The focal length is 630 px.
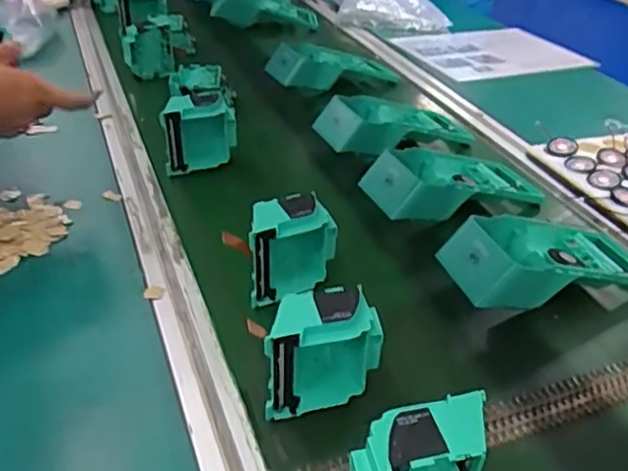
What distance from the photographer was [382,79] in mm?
928

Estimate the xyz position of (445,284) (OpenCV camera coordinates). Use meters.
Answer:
(0.113, 0.042, 0.539)

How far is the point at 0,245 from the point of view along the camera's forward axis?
55.7 centimetres

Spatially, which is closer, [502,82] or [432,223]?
[432,223]

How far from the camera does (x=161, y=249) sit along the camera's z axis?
56.9 centimetres

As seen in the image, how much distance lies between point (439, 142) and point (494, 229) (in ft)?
0.748

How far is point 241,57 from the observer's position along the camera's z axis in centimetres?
102.3

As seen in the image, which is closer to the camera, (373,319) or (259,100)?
(373,319)

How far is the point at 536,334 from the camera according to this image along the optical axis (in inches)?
19.67

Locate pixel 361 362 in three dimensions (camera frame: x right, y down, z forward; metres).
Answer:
(0.032, 0.085, 0.426)

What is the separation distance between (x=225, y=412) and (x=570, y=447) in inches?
9.04

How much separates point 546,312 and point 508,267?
0.218ft

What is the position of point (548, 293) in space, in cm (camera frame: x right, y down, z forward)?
(19.1, 4.7, 50.5)

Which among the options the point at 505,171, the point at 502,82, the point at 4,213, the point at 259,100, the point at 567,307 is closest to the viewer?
the point at 567,307

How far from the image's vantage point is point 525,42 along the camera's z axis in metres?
1.078

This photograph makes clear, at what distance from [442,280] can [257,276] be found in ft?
0.529

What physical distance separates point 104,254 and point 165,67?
45.1cm

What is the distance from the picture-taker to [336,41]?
116.0 centimetres

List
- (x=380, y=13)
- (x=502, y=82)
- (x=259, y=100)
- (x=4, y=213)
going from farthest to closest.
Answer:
(x=380, y=13) > (x=502, y=82) > (x=259, y=100) > (x=4, y=213)

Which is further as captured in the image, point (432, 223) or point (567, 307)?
point (432, 223)

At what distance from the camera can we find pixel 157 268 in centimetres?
54.7

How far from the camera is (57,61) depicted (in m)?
0.953

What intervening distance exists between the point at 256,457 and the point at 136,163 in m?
0.424
